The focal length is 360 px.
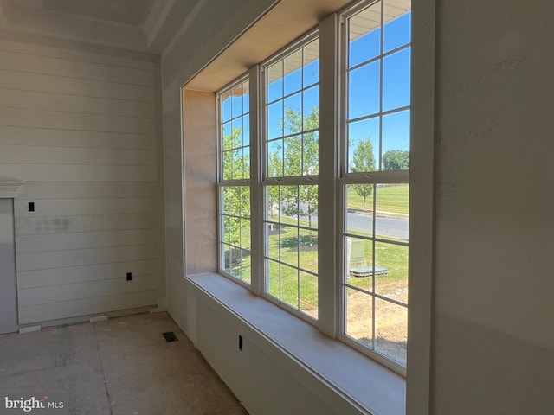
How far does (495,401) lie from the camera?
0.93 meters

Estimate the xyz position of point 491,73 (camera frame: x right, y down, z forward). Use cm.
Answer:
(55, -34, 93)

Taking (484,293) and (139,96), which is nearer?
(484,293)

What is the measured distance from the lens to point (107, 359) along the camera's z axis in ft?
9.96

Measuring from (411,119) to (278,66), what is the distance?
165cm

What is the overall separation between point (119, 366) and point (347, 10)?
2.99 meters

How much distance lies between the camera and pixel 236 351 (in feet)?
8.16

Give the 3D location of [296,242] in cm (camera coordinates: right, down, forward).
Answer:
(13, 23, 237)

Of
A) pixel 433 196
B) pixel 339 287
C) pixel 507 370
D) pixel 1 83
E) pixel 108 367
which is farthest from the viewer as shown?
pixel 1 83

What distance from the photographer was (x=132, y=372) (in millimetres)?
2822

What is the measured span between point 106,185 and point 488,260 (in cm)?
390

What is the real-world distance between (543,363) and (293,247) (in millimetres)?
1641

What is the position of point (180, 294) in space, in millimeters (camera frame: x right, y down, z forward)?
(-980, 884, 3695)

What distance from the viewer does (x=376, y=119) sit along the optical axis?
1.71 m

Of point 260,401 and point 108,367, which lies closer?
point 260,401

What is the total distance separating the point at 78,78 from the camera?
3797 mm

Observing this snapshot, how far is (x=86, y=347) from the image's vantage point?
3.26 m

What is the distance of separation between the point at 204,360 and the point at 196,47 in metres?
2.60

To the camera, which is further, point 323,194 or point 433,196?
point 323,194

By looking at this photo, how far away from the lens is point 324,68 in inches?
77.6

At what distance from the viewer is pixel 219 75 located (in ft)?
9.95

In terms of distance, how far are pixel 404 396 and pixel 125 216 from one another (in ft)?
11.5

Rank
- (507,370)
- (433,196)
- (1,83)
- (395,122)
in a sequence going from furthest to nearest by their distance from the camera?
(1,83) → (395,122) → (433,196) → (507,370)
